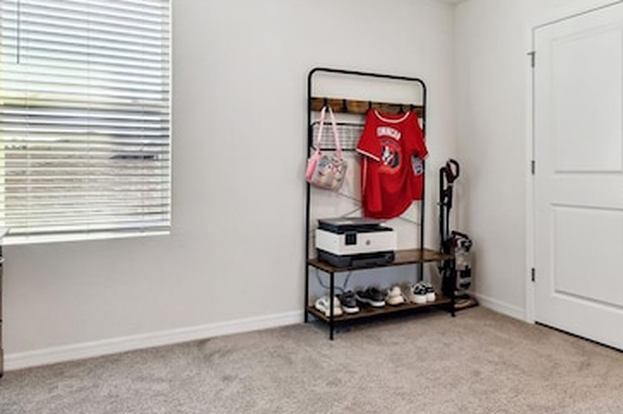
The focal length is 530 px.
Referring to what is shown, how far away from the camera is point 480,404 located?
94.8 inches

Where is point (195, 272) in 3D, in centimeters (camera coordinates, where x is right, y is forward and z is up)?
(-70, 342, -40)

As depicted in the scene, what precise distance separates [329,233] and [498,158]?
4.67 ft

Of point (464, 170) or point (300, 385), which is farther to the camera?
point (464, 170)

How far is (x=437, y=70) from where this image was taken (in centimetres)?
415

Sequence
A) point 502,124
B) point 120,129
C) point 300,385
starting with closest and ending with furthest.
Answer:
point 300,385, point 120,129, point 502,124

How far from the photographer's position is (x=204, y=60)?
11.0 feet

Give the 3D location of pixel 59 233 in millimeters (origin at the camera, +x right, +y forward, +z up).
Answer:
(-1390, 3114, -136)

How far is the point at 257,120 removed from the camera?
11.6 feet

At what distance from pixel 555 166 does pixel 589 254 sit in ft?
1.97

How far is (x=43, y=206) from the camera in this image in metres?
3.06

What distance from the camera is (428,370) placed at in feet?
9.28

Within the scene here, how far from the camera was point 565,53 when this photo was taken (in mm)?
3209

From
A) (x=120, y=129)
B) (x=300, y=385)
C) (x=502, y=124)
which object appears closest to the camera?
(x=300, y=385)

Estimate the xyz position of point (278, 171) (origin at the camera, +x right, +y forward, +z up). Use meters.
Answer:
(-0.21, 3.61, 0.25)

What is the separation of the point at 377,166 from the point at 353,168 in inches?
7.2

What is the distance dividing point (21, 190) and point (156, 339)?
1135 millimetres

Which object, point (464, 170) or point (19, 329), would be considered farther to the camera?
point (464, 170)

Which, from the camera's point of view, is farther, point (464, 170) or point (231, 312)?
point (464, 170)

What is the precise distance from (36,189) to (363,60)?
2.27 meters

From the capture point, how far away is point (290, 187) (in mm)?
3657

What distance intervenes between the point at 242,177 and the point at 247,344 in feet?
3.43

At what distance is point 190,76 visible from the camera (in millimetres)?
3316
